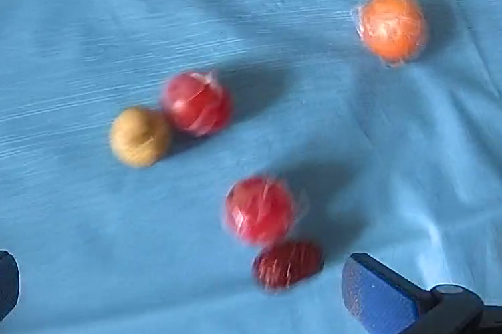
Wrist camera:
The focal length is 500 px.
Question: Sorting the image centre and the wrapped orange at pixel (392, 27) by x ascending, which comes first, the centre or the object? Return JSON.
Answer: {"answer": "the centre"}

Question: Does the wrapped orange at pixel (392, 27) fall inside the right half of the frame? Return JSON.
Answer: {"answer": "yes"}

